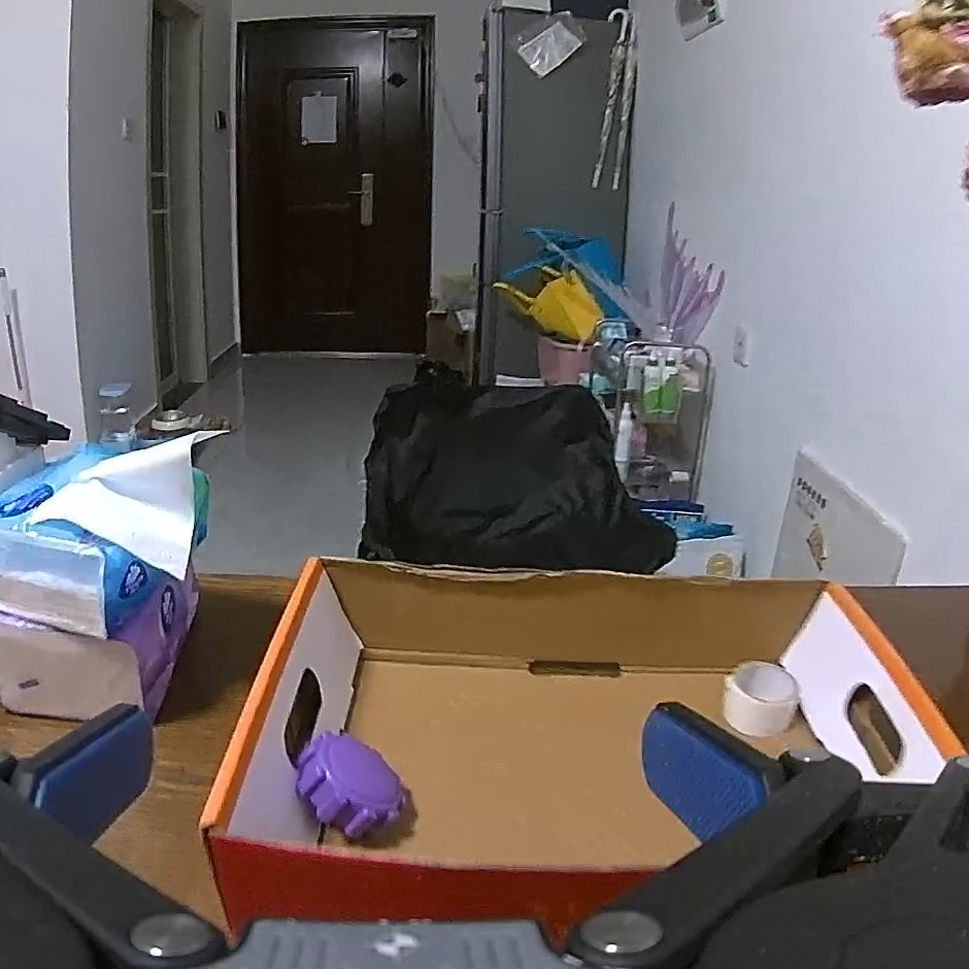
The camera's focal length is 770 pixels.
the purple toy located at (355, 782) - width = 5 cm
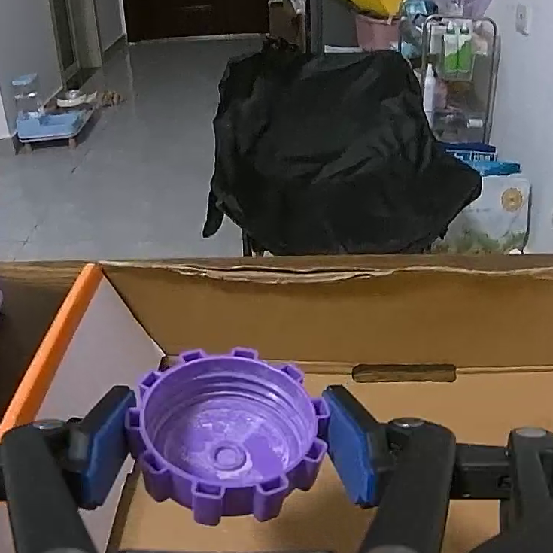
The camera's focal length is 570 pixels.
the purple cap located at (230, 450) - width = 5 cm
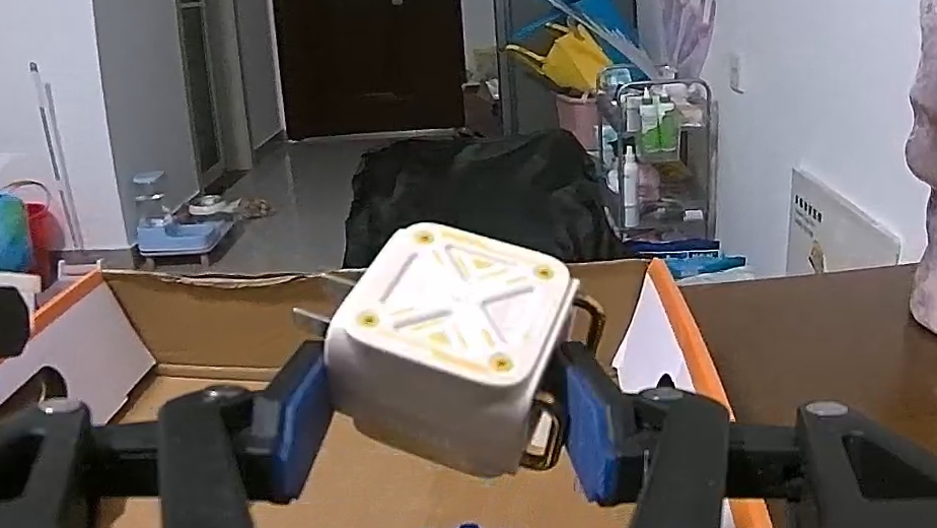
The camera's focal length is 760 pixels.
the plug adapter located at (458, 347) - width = 4 cm
